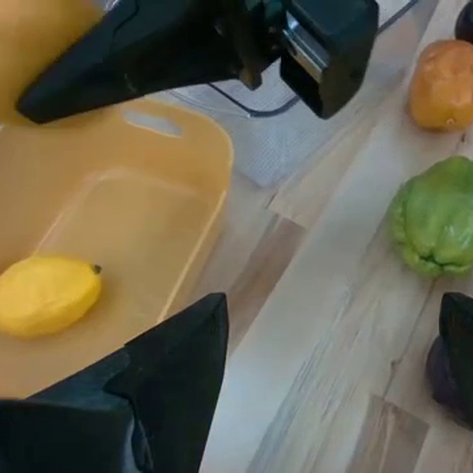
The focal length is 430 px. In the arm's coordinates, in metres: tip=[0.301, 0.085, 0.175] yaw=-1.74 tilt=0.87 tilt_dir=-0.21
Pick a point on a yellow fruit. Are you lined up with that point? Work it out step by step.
Yellow fruit: at (42, 294)
Spot straight below the gripper: (297, 414)
Error right in the picture ≈ -0.152 m
Error up in the picture ≈ 0.057 m
Picture right, in the arm's axes = (cos(yaw), sin(yaw)) = (cos(-1.74), sin(-1.74)) = (-0.168, -0.986)
Picture up, in the arm's axes = (-sin(yaw), cos(yaw)) = (0.986, -0.168)
Move = error right × picture right + error up × picture up = -0.152 × (-0.168, -0.986) + 0.057 × (0.986, -0.168) = (0.082, 0.140) m
Goal = tip + move = (0.301, 0.085) + (0.082, 0.140) = (0.383, 0.225) m
Distance to move = √(0.082² + 0.140²) = 0.162 m
Lined up (within 0.02 m)? 0.162 ≥ 0.02, so no
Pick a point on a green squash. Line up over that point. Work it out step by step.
Green squash: at (439, 214)
Spot straight below the gripper: (297, 414)
Error right in the picture ≈ 0.087 m
Error up in the picture ≈ 0.111 m
Picture right, in the arm's axes = (cos(yaw), sin(yaw)) = (cos(-1.74), sin(-1.74)) = (-0.168, -0.986)
Picture up, in the arm's axes = (-sin(yaw), cos(yaw)) = (0.986, -0.168)
Move = error right × picture right + error up × picture up = 0.087 × (-0.168, -0.986) + 0.111 × (0.986, -0.168) = (0.095, -0.104) m
Goal = tip + move = (0.301, 0.085) + (0.095, -0.104) = (0.396, -0.019) m
Distance to move = √(0.095² + (-0.104)²) = 0.141 m
Already lined up (within 0.02 m)? 0.141 ≥ 0.02, so no
